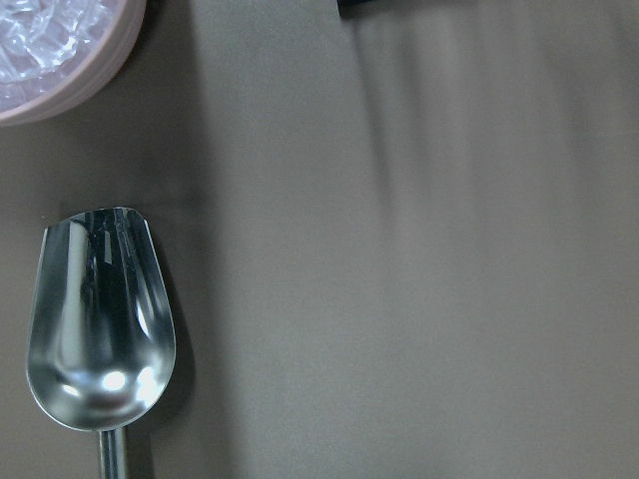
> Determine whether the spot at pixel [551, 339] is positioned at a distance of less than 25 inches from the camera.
yes
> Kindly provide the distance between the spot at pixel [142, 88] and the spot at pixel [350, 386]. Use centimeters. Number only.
27.0
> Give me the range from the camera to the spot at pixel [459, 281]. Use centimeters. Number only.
35.0
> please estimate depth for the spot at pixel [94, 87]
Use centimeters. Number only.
28.1
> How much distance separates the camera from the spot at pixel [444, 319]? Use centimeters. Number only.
35.1
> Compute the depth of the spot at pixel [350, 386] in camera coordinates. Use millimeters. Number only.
350
